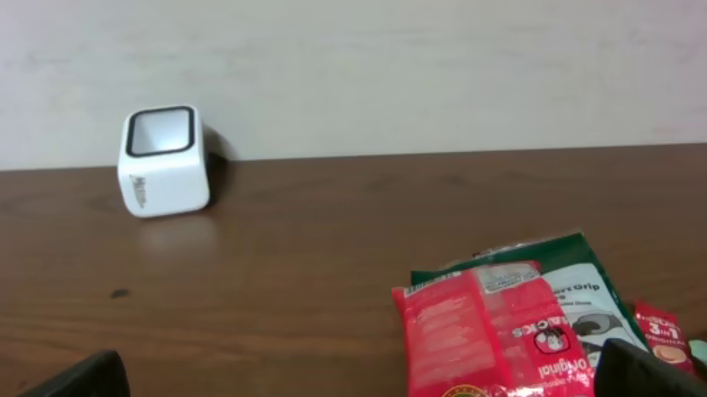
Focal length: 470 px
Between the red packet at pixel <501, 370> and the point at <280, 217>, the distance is 30.4 centimeters.
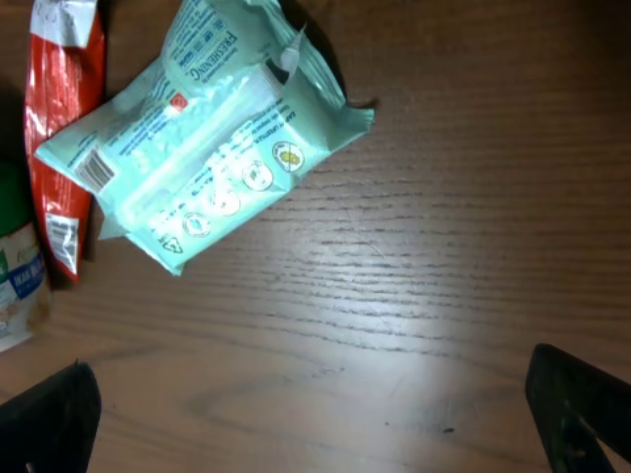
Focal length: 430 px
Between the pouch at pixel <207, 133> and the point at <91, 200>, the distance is 10.0 centimeters.
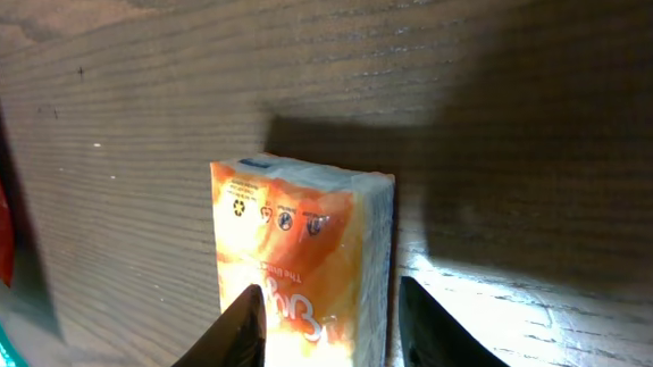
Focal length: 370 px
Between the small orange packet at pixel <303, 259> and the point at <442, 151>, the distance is 4.6 centimeters.
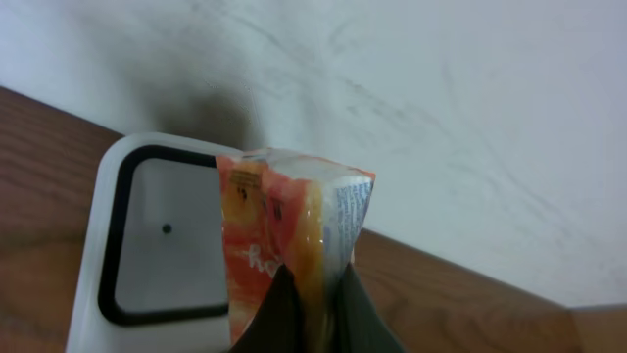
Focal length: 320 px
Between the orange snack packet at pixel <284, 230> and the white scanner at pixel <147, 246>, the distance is 10.4 centimeters.
